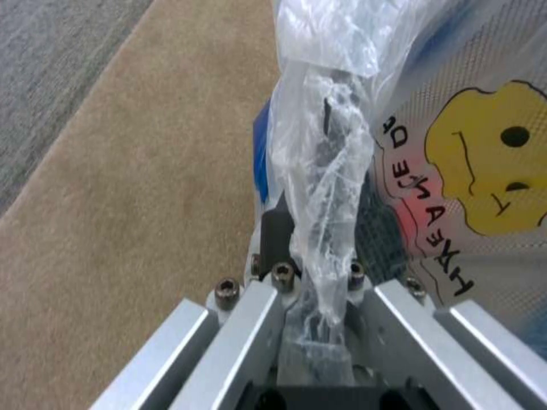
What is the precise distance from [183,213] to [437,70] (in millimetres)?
332

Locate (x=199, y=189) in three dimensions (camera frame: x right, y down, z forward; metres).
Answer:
(-0.110, -0.019, 0.420)

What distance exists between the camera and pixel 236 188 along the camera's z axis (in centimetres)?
43.4

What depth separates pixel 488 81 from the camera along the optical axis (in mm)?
173

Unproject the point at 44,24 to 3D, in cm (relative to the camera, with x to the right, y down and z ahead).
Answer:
(-39.6, -23.9, 48.0)

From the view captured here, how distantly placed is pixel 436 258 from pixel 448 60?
12.6 cm

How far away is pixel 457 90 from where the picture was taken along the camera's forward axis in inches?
7.22

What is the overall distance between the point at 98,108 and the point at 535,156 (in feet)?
1.706

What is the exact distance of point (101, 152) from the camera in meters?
0.409

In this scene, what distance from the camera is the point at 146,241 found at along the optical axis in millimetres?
376

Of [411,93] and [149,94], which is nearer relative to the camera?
[411,93]

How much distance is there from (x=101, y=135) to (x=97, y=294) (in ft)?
0.610

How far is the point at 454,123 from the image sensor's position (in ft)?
0.638

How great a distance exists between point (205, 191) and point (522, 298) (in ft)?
1.195

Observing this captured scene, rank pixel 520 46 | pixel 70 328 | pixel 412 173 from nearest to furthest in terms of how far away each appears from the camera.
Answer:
pixel 520 46, pixel 412 173, pixel 70 328

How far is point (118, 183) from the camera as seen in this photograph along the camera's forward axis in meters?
0.397

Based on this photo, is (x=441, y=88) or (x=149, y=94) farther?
(x=149, y=94)

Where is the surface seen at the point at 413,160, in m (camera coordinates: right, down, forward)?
(0.115, -0.028, 0.224)

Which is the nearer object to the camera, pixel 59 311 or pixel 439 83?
pixel 439 83

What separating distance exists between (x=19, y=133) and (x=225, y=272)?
0.337 meters

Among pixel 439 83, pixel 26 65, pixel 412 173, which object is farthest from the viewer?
pixel 26 65

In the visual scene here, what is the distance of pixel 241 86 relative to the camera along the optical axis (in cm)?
51.4

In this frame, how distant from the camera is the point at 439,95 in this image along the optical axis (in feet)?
0.623
